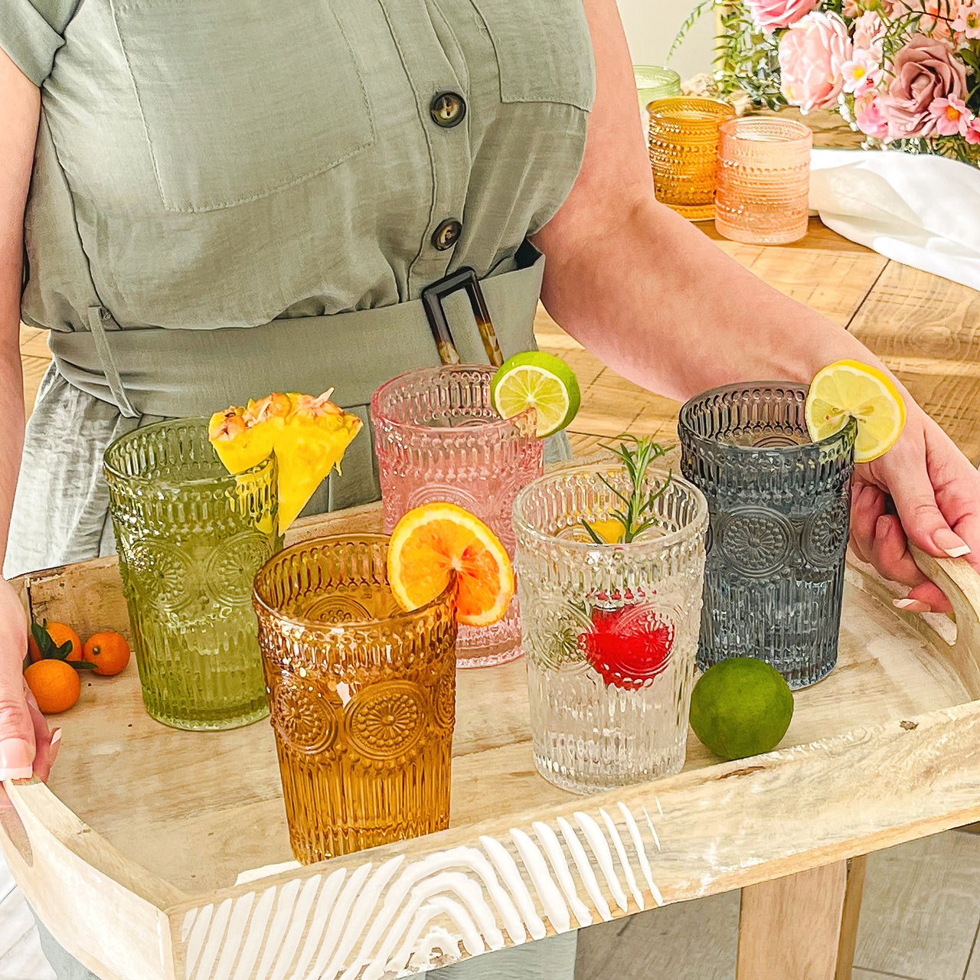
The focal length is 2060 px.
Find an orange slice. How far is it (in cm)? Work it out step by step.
Position in the image: (448, 553)
Edges: (395, 528), (510, 600)
Span in the image = sqrt((510 - 395)^2 + (600 - 528)^2) = 136 px
Actual span ≈ 5.8 cm
Depth = focal length * actual span / span in the image = 2060 * 5.8 / 136 = 87.9 cm
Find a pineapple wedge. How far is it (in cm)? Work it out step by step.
Position in the image: (290, 441)
Edges: (208, 435), (347, 445)
Span in the image = sqrt((347 - 208)^2 + (445 - 435)^2) = 139 px
Actual span ≈ 6.3 cm
Depth = focal length * actual span / span in the image = 2060 * 6.3 / 139 = 93.4 cm
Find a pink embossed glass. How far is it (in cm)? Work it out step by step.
Position in the image: (455, 468)
Edges: (429, 367), (506, 661)
Span in the image = sqrt((506 - 429)^2 + (661 - 367)^2) = 304 px
Actual span ≈ 14.5 cm
Depth = focal length * actual span / span in the image = 2060 * 14.5 / 304 = 98.3 cm
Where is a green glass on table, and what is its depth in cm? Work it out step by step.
Position in the image: (192, 571)
Edges: (174, 422), (210, 727)
Span in the image = sqrt((210 - 174)^2 + (727 - 422)^2) = 307 px
Actual span ≈ 14.1 cm
Depth = focal length * actual span / span in the image = 2060 * 14.1 / 307 = 94.6 cm
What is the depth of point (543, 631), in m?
0.90
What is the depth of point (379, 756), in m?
0.85
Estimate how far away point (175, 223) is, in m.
1.03
